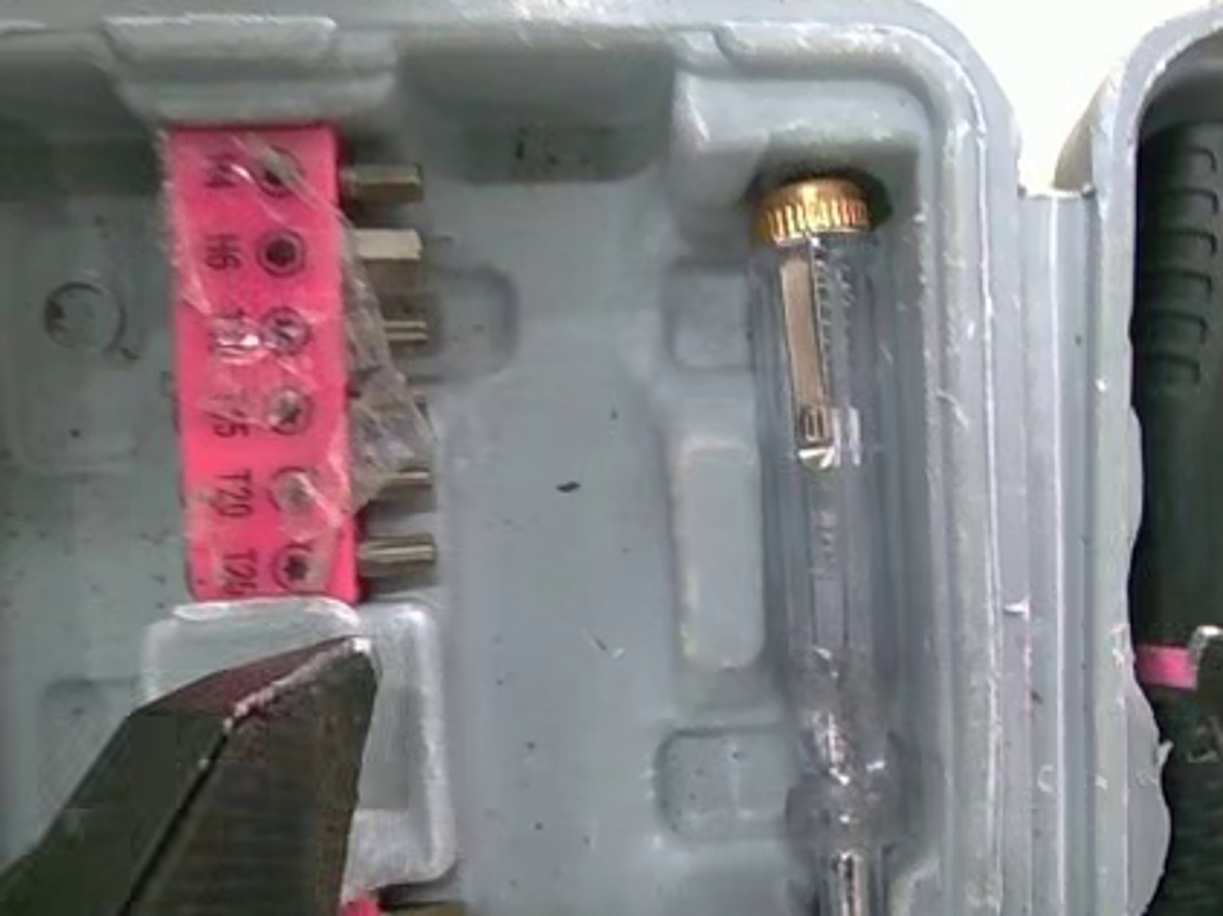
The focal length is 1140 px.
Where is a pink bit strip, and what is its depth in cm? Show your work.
Pixel: (279, 349)
Edge pixels: (251, 128), (275, 597)
Size in the image = √((275 − 251)² + (597 − 128)²) = 470 px
Actual size ≈ 4.6 cm
Distance = focal length × actual size / size in the image = 1140 × 4.6 / 470 = 11.2 cm
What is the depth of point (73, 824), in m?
0.064
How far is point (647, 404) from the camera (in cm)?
12.5
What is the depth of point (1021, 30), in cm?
13.1
